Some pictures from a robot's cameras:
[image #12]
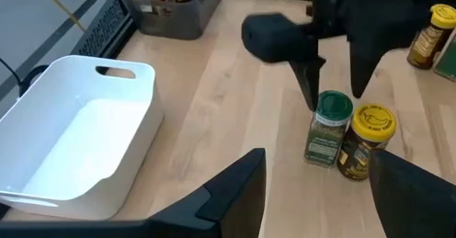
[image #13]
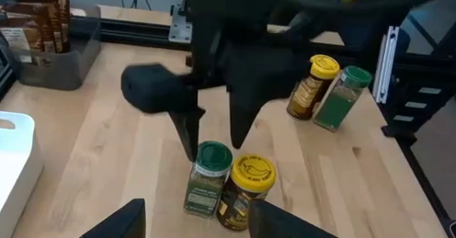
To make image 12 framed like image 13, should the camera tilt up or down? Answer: up
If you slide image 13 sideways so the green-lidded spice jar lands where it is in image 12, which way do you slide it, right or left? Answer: right
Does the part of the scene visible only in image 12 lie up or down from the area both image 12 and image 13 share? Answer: down
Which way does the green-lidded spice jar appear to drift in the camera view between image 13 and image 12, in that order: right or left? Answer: right
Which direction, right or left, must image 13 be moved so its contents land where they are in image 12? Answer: right
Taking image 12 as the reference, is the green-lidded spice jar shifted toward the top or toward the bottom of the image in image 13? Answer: toward the bottom
